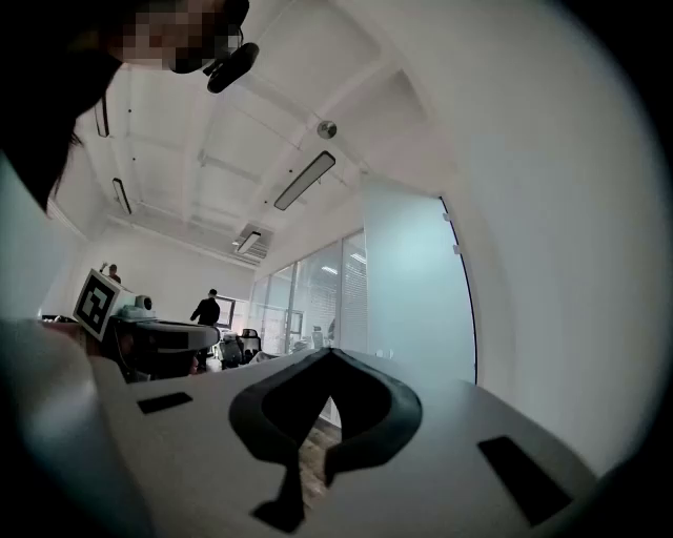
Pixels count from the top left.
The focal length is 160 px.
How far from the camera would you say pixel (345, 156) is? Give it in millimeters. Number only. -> 2330
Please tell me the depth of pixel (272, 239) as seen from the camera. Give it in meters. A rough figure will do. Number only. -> 4.43
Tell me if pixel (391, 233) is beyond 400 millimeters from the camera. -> Yes
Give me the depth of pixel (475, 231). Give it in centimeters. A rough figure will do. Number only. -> 105
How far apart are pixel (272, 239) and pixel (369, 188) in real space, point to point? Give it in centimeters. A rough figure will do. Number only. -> 395
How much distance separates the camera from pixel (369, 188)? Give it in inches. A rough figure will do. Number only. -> 43
